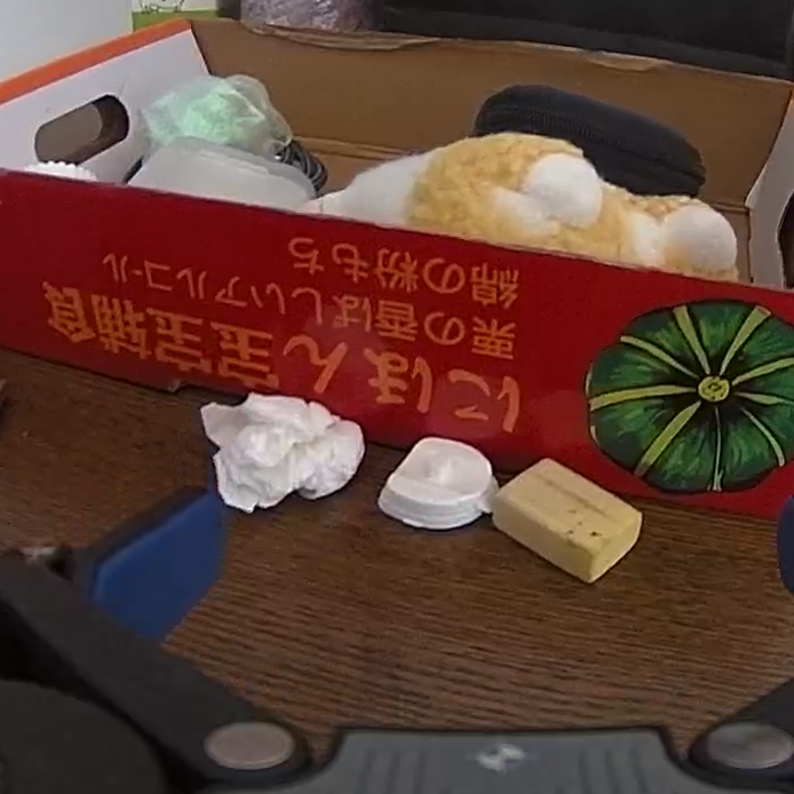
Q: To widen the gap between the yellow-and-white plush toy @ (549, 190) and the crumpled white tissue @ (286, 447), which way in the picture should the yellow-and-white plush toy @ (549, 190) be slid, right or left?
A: Right.
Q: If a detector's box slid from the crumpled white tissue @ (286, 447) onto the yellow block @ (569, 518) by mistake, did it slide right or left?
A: Right.
